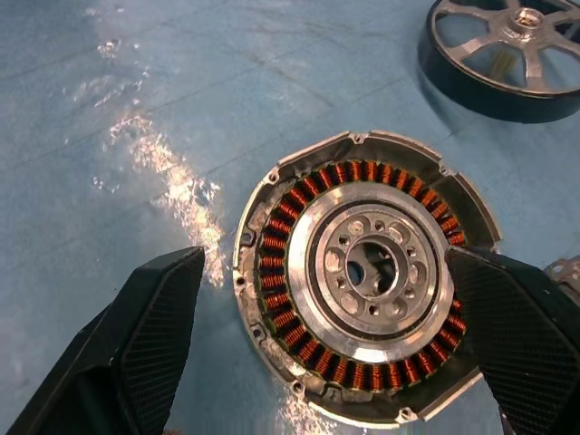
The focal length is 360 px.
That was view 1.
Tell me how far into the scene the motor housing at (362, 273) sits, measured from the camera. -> Roughly 13.5 centimetres
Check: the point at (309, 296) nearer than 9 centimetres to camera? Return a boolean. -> False
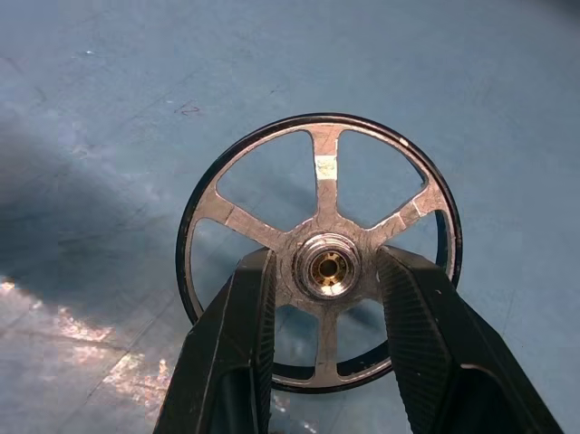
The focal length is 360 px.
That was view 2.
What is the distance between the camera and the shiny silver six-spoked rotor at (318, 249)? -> Roughly 9.9 centimetres
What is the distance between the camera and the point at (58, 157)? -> Roughly 15.2 centimetres
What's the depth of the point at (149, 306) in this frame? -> Roughly 12.8 centimetres
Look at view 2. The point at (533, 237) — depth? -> Roughly 20.0 centimetres
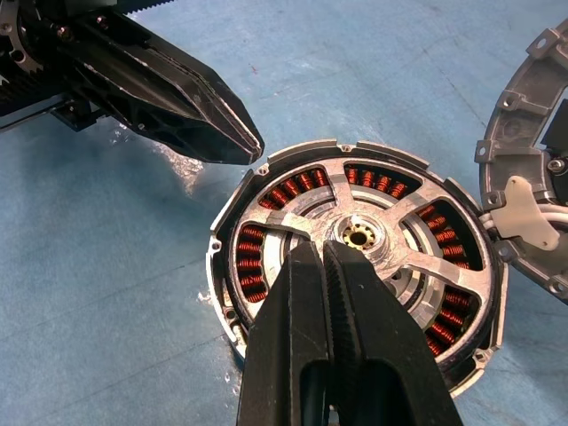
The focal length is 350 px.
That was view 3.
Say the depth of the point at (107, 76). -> Roughly 10.8 centimetres
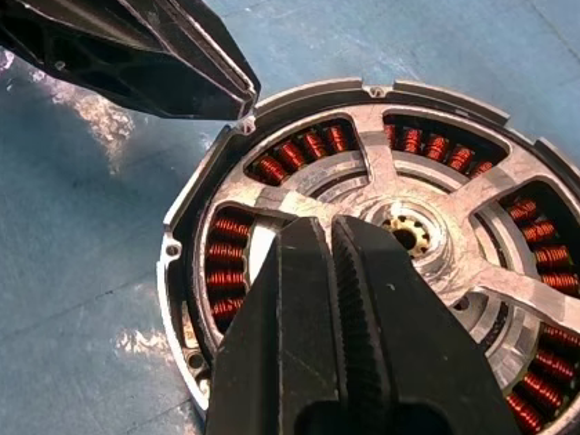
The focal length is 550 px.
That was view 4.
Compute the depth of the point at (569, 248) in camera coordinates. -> Roughly 11.6 centimetres
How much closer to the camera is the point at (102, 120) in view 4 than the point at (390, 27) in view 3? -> 7.3 centimetres
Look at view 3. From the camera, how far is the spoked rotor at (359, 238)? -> Roughly 10.6 centimetres
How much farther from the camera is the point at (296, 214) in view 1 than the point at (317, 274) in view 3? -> 5.4 centimetres
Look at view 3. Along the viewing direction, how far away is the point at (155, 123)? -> Roughly 11.3 centimetres
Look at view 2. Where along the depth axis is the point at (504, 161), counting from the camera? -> Roughly 23.1 centimetres
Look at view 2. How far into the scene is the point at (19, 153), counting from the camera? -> Roughly 14.9 centimetres
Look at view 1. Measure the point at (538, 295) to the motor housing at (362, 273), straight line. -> Roughly 7.1 centimetres
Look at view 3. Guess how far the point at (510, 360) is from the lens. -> Roughly 12.3 centimetres
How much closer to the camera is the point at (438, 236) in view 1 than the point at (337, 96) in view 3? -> 5.6 centimetres
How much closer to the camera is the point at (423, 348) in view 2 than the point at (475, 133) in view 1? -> 11.9 centimetres
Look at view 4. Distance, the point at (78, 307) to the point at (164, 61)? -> Roughly 6.6 centimetres
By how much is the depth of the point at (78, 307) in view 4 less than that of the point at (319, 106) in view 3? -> 5.8 centimetres
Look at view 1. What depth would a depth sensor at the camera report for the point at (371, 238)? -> Roughly 13.4 centimetres
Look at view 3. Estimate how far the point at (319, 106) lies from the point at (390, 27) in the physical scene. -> Roughly 9.4 centimetres
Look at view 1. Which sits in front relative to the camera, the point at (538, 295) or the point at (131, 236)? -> The point at (538, 295)
